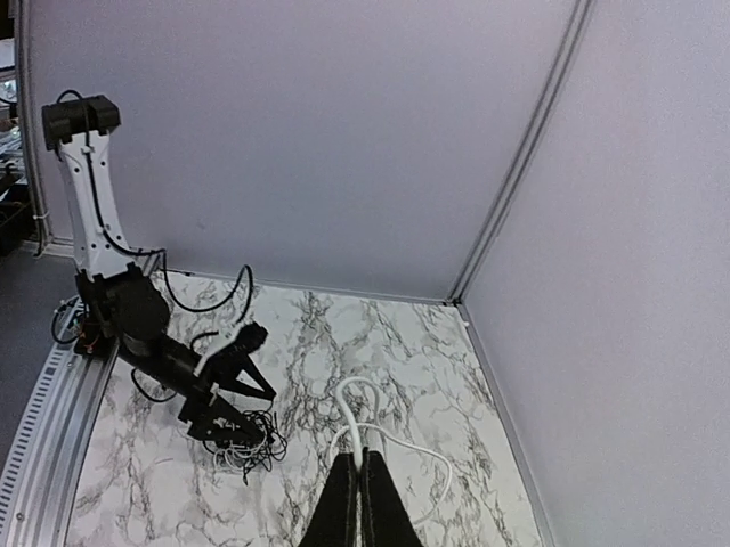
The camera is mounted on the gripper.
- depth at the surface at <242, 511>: 44.8cm.
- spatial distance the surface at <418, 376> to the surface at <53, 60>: 94.5cm.
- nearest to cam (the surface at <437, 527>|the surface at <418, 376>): The surface at <437, 527>.
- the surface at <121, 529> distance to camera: 37.1cm.
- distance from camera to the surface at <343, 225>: 83.6cm.
